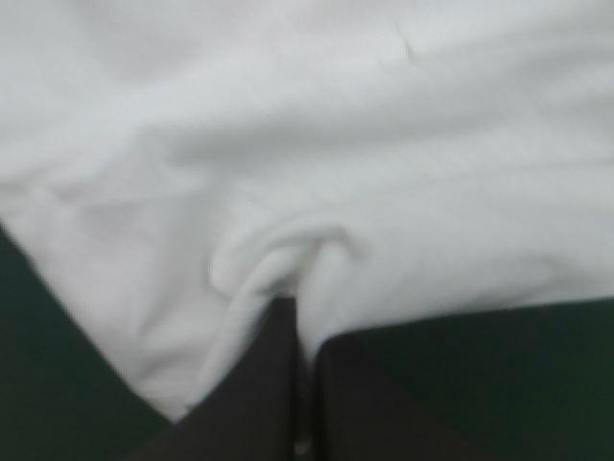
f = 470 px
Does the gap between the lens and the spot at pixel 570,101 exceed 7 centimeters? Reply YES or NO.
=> YES
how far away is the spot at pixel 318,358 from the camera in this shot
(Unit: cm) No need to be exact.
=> roughly 9 centimeters
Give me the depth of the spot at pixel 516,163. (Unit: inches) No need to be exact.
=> roughly 5 inches
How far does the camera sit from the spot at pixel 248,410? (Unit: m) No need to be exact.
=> roughly 0.07 meters
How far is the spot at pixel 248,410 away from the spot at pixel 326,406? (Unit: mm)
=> roughly 12 millimeters
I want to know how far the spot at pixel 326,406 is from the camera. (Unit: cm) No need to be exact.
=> roughly 7 centimeters
